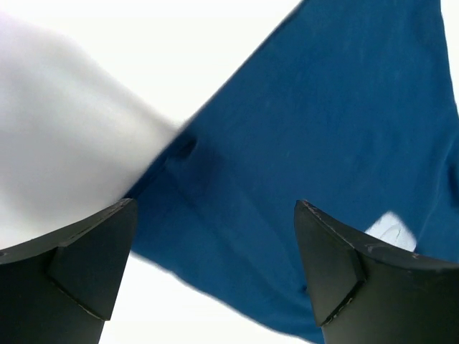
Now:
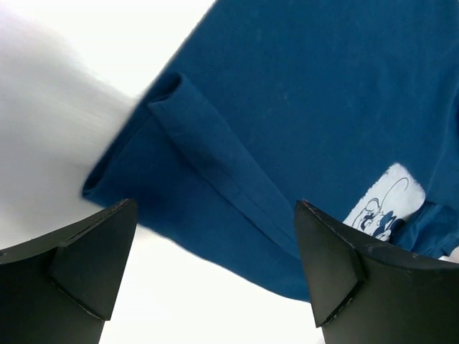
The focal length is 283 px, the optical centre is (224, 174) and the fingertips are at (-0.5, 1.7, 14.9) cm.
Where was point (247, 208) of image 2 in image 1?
[245, 250]
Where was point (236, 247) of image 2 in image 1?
[232, 283]
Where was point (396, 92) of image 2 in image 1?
[391, 151]
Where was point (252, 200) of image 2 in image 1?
[249, 243]
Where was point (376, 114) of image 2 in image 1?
[371, 169]
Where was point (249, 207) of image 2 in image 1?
[246, 249]
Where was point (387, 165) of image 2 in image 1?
[380, 213]
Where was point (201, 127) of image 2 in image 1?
[208, 179]
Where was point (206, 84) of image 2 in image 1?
[217, 143]
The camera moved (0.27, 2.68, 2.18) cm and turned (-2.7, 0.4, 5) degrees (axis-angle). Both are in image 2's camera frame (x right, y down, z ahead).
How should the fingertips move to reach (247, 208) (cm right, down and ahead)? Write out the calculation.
In image 1: (245, 250)
Lens distortion: small
Without the rotation = (245, 250) rotated by (2.7, -0.4, -5) degrees = (249, 234)
Parallax in y = 234 - 208 = 26 px
Pixels from centre = 234 - 174 = 60 px
Depth = (focal length · move down - pixels from centre · move ahead) / parallax = (283 · 2.68 - 60 · 2.18) / 26 = (758.44 - 130.8) / 26 = 627.64 / 26 = 24.1 cm
Right of the camera = (x - centre x) · depth / focal length = (247 - 224) · 24.1 / 283 = 2.0 cm
Down from the camera = (y - centre y) · depth / focal length = (208 - 174) · 24.1 / 283 = 2.9 cm
From the fingertips = (right, down, depth) - fingertips = (2.0, 2.9, 24.1) - (-0.5, 1.7, 14.9) = (2.5, 1.2, 9.2) cm
Is that point where the fingertips would close? no
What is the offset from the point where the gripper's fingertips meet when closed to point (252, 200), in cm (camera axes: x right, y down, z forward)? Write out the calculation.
In image 1: (249, 243)
Lens distortion: small
Without the rotation = (249, 243) rotated by (2.7, -0.4, -5) degrees = (252, 227)
Parallax in y = 227 - 200 = 27 px
Pixels from centre = 227 - 174 = 53 px
Depth = (focal length · move down - pixels from centre · move ahead) / parallax = (283 · 2.68 - 53 · 2.18) / 27 = (758.44 - 115.54) / 27 = 642.9 / 27 = 23.8 cm
Right of the camera = (x - centre x) · depth / focal length = (252 - 224) · 23.8 / 283 = 2.4 cm
Down from the camera = (y - centre y) · depth / focal length = (200 - 174) · 23.8 / 283 = 2.2 cm
From the fingertips = (right, down, depth) - fingertips = (2.4, 2.2, 23.8) - (-0.5, 1.7, 14.9) = (2.9, 0.5, 8.9) cm
Is that point where the fingertips would close? no
